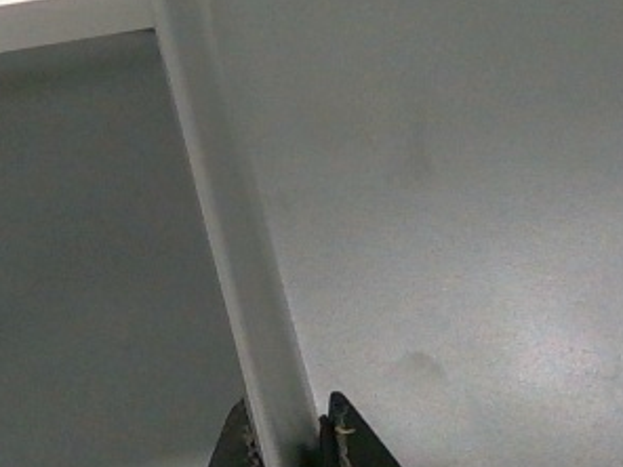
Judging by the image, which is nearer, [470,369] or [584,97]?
[470,369]

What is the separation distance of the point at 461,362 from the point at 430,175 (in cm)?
2.7

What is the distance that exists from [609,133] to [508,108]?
0.049ft

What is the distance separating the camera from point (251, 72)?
12.5cm

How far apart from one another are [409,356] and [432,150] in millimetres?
32

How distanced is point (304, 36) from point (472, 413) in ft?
0.20

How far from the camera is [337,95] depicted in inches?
4.93

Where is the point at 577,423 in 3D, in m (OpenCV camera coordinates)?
(0.033, 0.024, 0.109)

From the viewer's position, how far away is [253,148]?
4.69 inches

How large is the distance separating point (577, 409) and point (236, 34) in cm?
7.1

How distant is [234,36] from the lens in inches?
5.02

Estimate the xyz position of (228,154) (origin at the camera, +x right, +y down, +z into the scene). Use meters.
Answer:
(-0.011, -0.011, 0.114)

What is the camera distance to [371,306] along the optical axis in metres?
0.11

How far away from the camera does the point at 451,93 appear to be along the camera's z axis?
12.8 centimetres

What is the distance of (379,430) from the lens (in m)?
0.10

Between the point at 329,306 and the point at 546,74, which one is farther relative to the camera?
the point at 546,74

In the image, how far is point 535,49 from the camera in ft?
0.44

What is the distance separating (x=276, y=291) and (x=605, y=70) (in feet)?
0.20

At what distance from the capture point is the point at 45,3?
22.2 cm

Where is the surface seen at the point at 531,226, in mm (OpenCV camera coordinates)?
(30, -1, 120)
